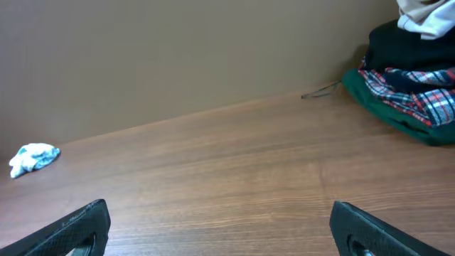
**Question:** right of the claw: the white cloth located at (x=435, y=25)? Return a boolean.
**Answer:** True

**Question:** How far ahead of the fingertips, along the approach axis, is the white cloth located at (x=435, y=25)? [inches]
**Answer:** About 10.1 inches

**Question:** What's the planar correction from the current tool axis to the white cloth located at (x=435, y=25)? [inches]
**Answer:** Right: 10.7 inches, up: 2.6 inches

